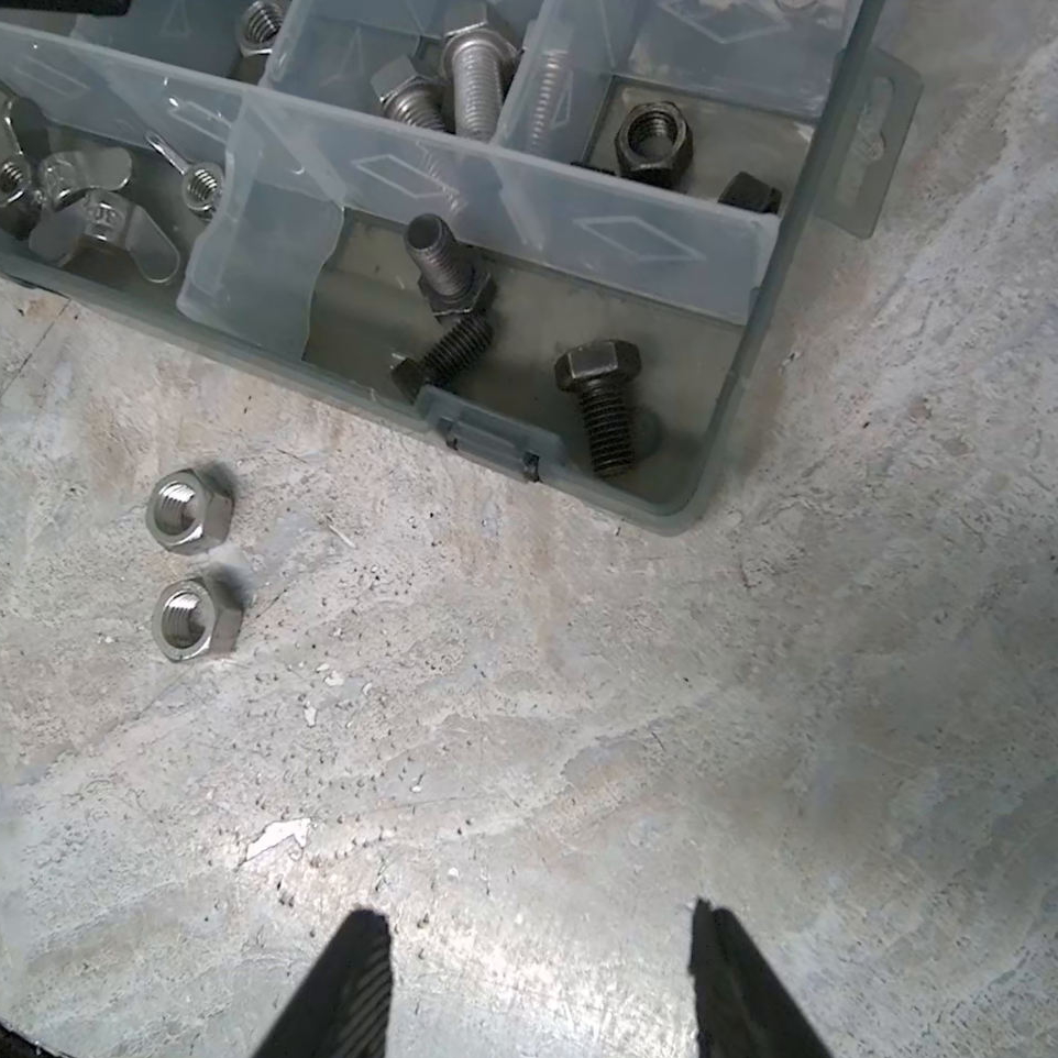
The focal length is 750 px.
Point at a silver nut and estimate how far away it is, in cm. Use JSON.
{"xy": [199, 612], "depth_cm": 24.2}
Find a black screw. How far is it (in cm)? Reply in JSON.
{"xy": [603, 364], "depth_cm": 20.3}
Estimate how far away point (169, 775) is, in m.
0.241
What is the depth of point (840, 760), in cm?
19.6
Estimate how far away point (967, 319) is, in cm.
20.7
